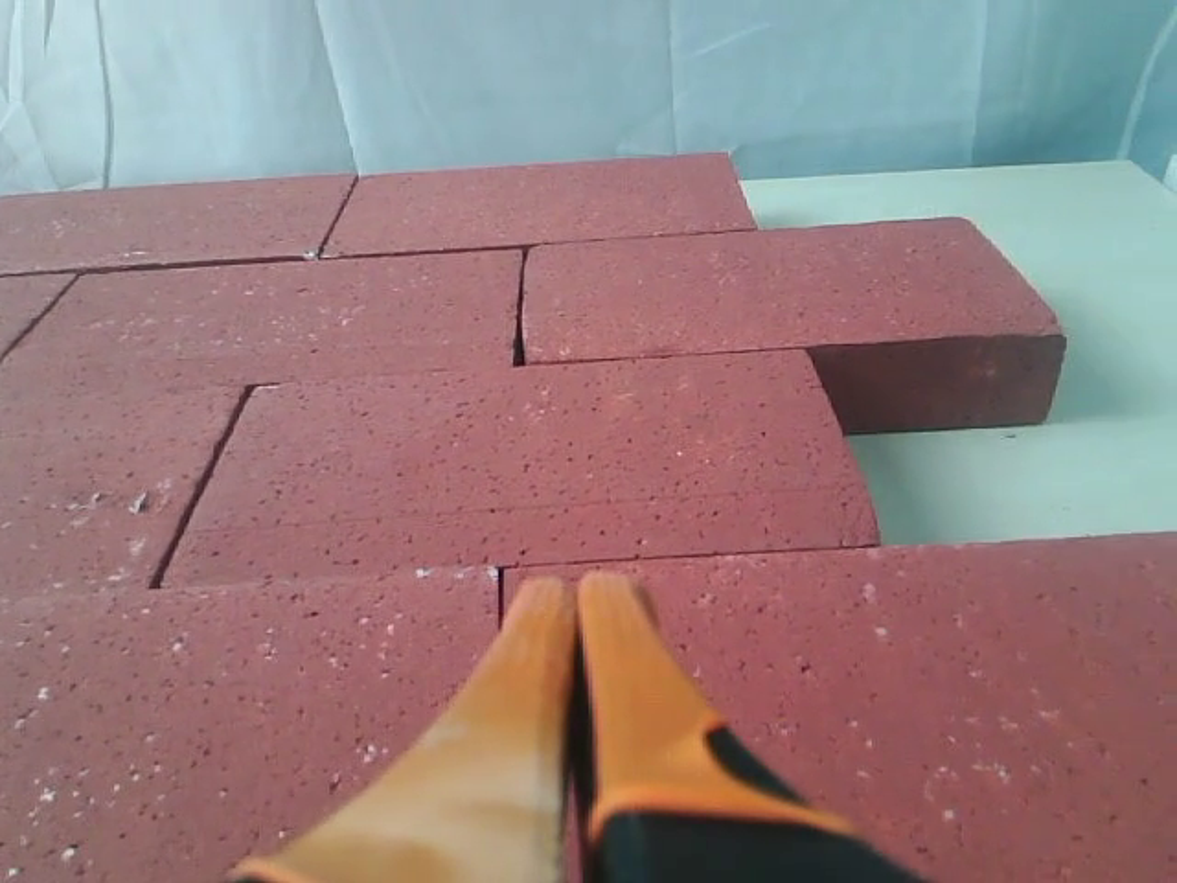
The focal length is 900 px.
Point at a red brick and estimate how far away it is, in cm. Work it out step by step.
Pixel: (651, 458)
Endpoints: (210, 483), (847, 447)
Apparent span = √((847 - 210)² + (483 - 447)²) = 638 px
Actual span ≈ 23.4 cm
Depth = focal length × actual span / apparent span = 900 × 23.4 / 638 = 33.0 cm
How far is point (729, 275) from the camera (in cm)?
44.9
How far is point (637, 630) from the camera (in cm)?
9.9
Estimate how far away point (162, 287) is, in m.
0.470
